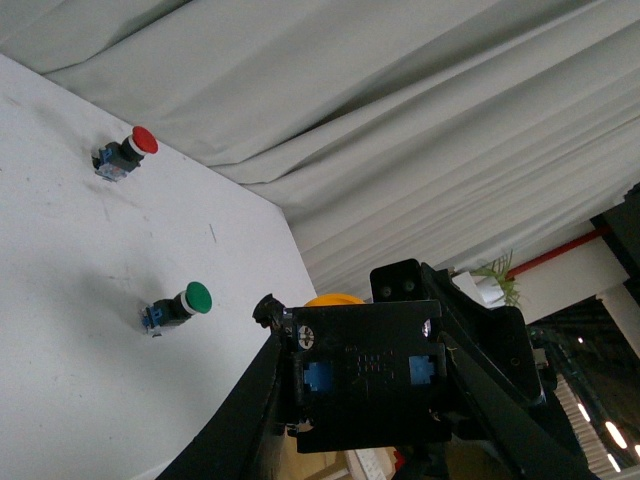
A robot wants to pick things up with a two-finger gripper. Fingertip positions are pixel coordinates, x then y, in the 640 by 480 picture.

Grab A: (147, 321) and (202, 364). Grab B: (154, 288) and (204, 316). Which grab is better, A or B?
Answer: B

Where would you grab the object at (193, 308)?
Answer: [[156, 293], [202, 318]]

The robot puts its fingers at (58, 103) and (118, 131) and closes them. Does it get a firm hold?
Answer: No

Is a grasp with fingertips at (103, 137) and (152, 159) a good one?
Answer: Yes

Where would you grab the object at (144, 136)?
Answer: [[110, 134], [148, 165]]

